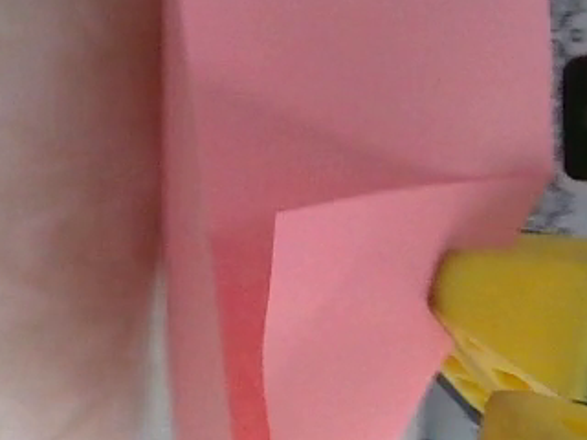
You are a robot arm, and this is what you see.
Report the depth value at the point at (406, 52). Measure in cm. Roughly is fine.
18 centimetres
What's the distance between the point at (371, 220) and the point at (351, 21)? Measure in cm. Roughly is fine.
5 centimetres
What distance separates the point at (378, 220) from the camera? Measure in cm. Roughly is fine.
16 centimetres
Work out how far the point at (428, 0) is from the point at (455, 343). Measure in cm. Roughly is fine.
8 centimetres
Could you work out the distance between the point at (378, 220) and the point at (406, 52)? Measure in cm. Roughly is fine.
5 centimetres
